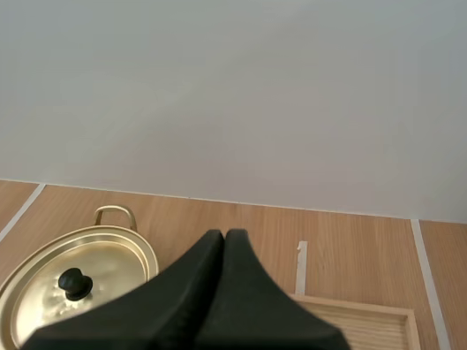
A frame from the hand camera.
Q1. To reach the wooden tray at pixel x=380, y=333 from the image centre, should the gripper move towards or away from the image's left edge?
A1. Away from

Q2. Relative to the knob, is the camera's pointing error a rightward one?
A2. Yes

